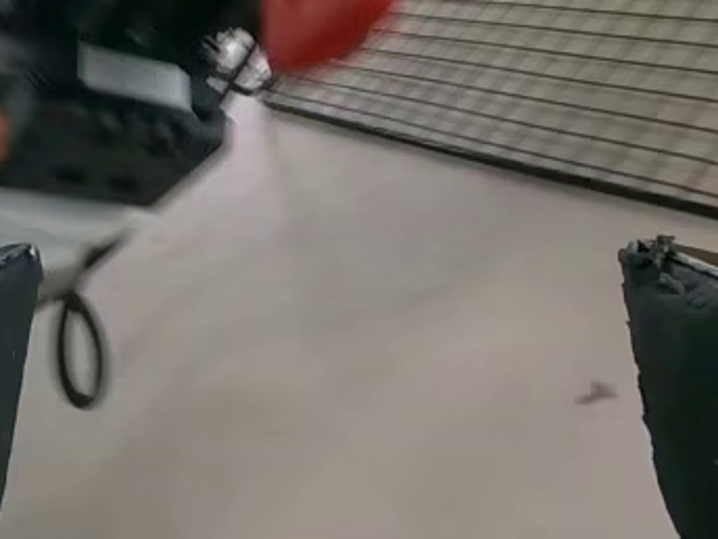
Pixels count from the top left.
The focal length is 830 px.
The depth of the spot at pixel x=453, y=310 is 264 mm.
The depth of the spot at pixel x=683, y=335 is 93 mm.
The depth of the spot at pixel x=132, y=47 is 128 mm.
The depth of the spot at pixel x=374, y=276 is 288 mm.
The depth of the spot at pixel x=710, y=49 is 283 mm.
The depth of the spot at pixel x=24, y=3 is 122 mm.
